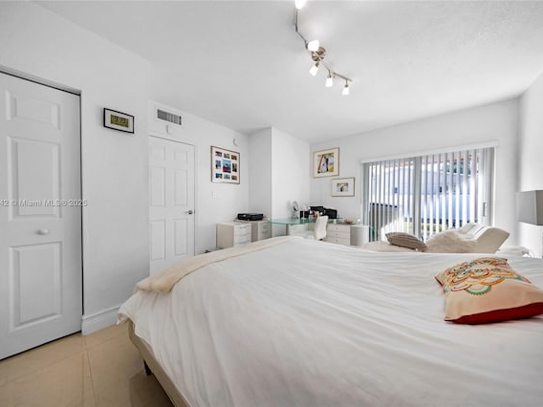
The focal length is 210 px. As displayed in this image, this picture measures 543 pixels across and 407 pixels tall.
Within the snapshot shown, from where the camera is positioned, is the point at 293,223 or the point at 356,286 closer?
the point at 356,286

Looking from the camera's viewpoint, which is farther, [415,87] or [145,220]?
[415,87]

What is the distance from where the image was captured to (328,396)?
1.93 ft

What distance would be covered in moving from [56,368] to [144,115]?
229 cm

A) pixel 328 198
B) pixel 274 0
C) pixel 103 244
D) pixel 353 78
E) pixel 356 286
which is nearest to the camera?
pixel 356 286

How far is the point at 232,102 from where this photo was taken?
10.6ft

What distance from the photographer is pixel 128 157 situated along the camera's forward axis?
217 cm

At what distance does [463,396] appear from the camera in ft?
1.66

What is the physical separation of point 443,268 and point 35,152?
3.13m

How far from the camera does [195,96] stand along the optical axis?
3080 millimetres

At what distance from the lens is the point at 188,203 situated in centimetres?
374

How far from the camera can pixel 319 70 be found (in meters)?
2.44

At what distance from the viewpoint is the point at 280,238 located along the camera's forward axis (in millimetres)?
2200

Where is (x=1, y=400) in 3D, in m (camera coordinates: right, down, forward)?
(-1.61, 1.18, 1.25)

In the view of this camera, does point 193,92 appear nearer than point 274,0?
No

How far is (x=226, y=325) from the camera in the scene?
903 millimetres

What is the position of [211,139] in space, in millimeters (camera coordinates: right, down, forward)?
(-1153, -1240, 4056)

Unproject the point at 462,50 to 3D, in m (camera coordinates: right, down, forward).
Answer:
(1.85, -1.49, 2.06)

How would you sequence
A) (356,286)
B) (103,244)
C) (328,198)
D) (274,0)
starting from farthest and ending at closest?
(328,198) → (103,244) → (274,0) → (356,286)

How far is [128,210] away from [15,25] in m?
1.60

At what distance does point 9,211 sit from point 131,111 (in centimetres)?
131

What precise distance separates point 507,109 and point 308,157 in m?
3.40

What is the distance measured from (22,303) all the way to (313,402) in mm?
2318
